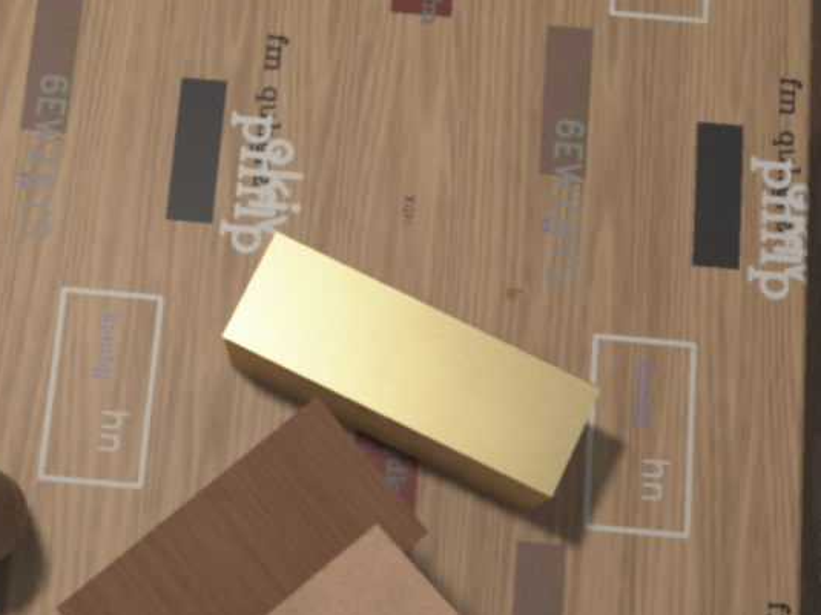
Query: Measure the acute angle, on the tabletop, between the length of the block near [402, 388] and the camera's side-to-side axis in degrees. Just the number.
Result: 26
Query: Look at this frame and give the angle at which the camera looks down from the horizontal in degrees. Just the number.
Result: 78
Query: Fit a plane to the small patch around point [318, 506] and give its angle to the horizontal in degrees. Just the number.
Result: 0
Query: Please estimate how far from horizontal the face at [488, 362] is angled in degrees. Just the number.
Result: 0
